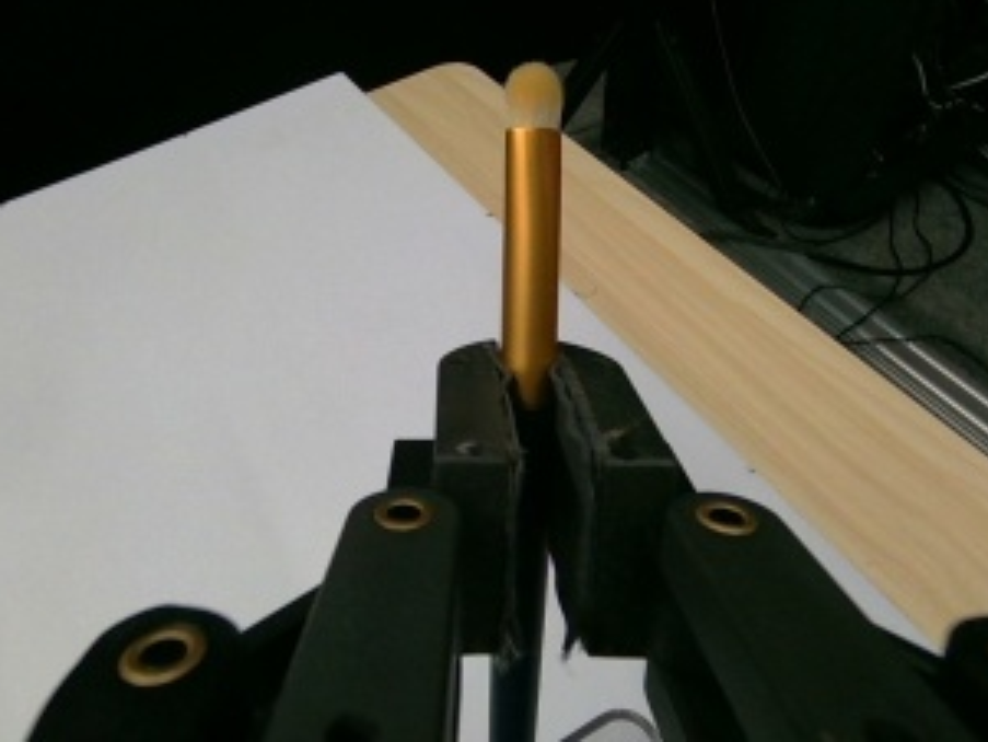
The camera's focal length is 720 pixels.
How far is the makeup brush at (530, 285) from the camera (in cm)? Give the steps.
Physical span ≈ 4.5 cm
Opposite edges: (528, 408), (535, 64)
Apparent span = √((535 − 528)² + (408 − 64)²) = 344 px
Distance = focal length × physical span / apparent span = 720 × 4.5 / 344 = 9.4 cm
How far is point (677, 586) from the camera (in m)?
0.07
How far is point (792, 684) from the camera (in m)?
0.05
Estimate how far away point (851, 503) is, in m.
0.30
